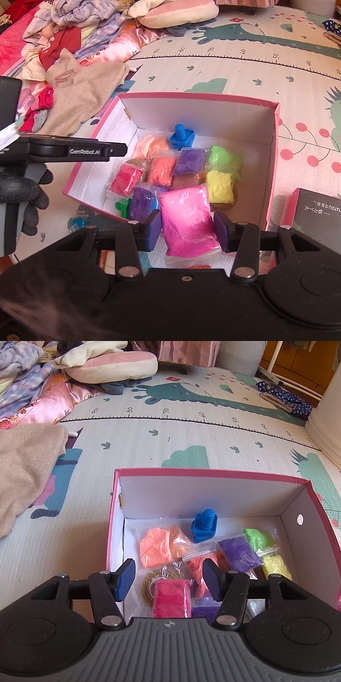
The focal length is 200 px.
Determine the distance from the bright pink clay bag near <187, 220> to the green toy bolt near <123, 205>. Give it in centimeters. 19.0 cm
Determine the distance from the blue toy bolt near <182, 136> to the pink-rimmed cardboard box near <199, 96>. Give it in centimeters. 8.6 cm
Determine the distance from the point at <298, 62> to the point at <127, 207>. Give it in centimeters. 56.3 cm
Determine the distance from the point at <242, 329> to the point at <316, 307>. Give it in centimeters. 2.2 cm
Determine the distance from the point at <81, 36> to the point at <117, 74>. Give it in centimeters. 37.9 cm
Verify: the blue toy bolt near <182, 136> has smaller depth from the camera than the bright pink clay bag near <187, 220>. no
